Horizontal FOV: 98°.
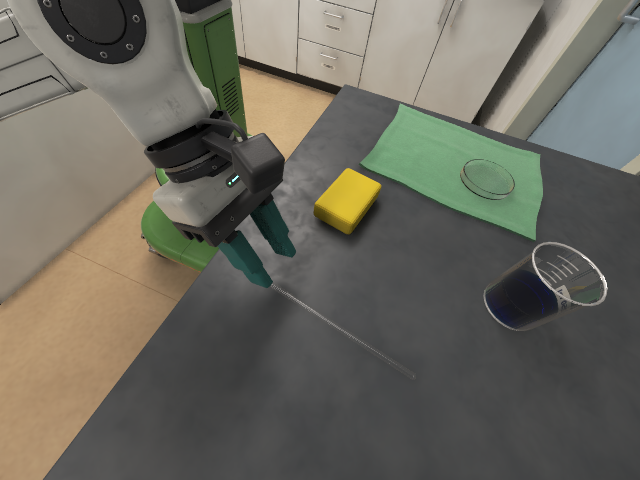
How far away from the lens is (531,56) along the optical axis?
1598 mm

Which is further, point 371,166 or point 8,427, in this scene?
point 8,427

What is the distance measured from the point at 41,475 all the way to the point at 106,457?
103.8 centimetres

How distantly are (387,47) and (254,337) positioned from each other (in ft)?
6.848

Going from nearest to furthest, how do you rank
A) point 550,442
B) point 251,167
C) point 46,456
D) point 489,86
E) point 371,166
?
point 251,167 → point 550,442 → point 371,166 → point 46,456 → point 489,86

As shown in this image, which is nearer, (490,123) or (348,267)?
(348,267)

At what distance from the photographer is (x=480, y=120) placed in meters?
2.162

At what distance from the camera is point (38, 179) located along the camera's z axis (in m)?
1.067

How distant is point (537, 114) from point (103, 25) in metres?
1.809

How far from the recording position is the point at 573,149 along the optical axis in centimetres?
107.1

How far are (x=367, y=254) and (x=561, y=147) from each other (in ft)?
4.178

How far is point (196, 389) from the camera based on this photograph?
277mm

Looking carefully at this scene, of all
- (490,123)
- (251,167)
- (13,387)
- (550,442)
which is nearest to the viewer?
(251,167)

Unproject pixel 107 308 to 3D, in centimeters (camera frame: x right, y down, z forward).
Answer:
(-86.9, 28.0, 114.1)

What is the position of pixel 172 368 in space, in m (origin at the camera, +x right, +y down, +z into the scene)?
(-0.151, 0.131, 0.285)

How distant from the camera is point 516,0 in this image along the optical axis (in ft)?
4.719

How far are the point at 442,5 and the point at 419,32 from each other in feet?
0.534

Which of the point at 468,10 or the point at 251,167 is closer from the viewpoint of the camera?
the point at 251,167

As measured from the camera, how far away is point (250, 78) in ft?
7.448

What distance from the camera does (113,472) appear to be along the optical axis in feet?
0.778

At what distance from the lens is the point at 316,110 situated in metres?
2.108

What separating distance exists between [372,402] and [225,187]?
10.00 inches

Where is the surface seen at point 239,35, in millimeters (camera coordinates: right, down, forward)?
(-612, -1555, 2121)
